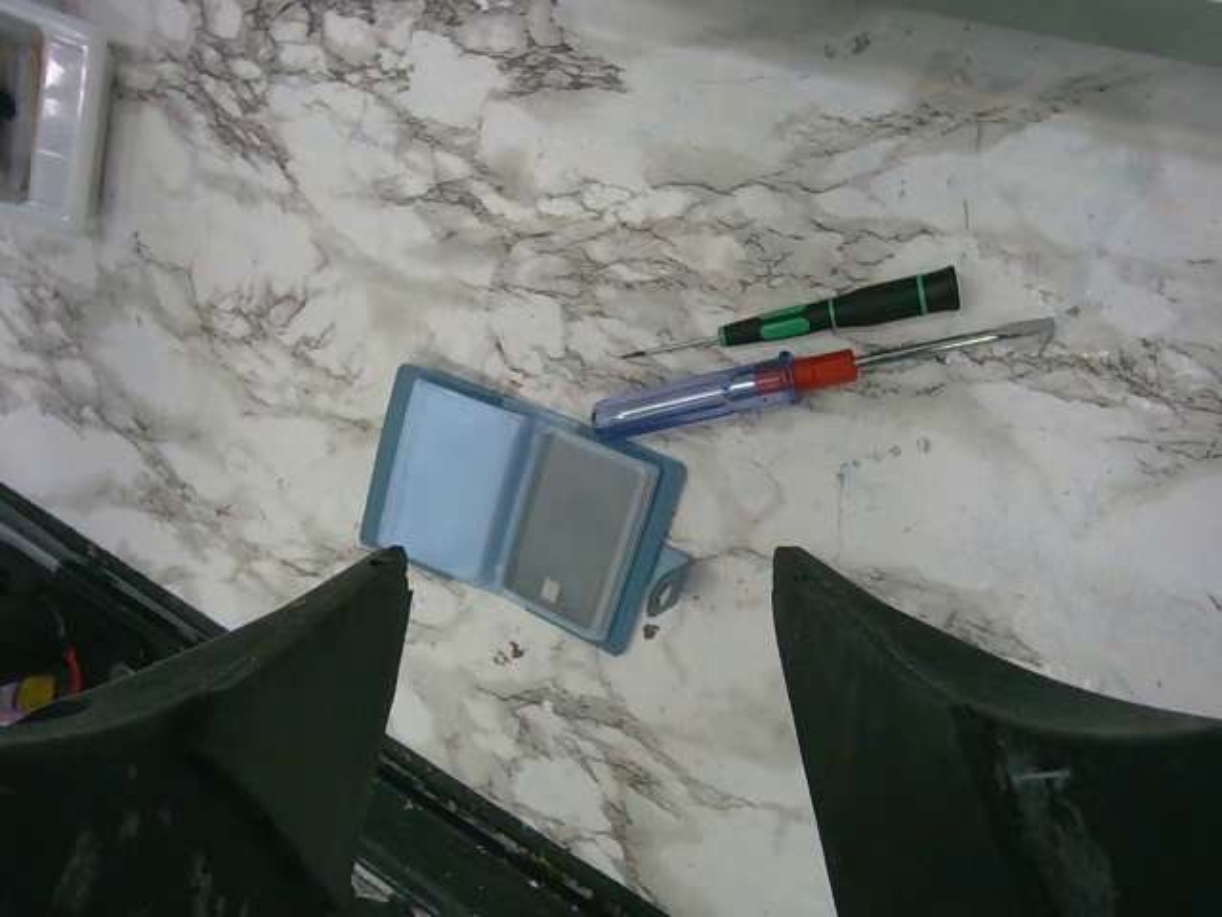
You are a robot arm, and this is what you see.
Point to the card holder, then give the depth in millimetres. (x=520, y=501), 377 mm
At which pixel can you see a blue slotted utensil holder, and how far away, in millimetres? This photo doesn't show any blue slotted utensil holder.
